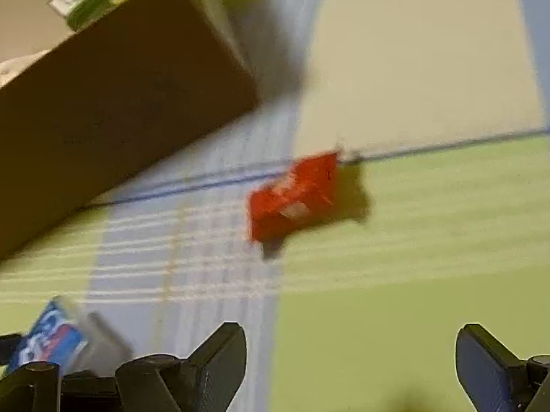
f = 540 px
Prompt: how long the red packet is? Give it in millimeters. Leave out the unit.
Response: 55

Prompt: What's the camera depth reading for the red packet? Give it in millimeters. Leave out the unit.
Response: 278

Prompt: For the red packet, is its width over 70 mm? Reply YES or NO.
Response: NO

